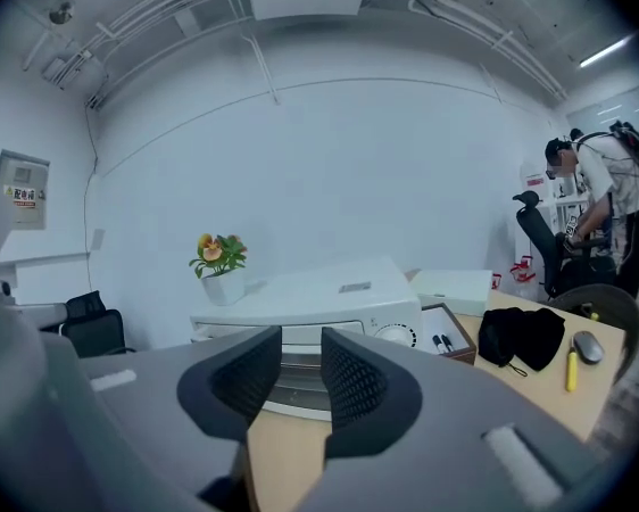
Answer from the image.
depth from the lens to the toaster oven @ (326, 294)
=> Close to 27.0 centimetres.
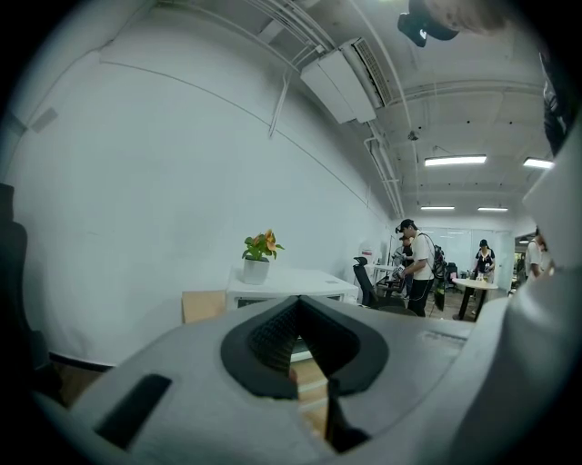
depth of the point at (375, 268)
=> Close to 281.8 centimetres.
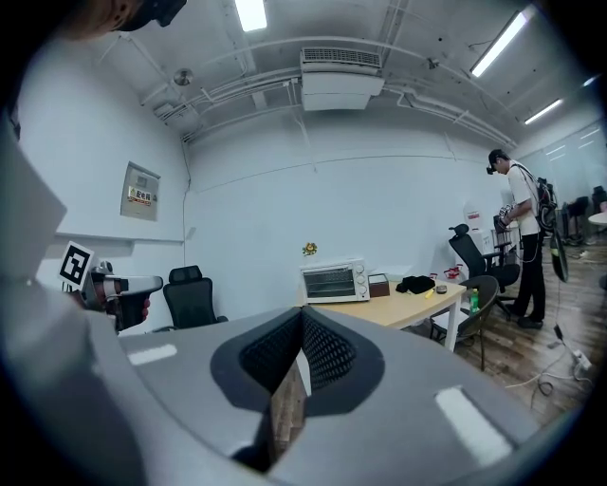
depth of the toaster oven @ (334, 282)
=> Close to 86.0 centimetres.
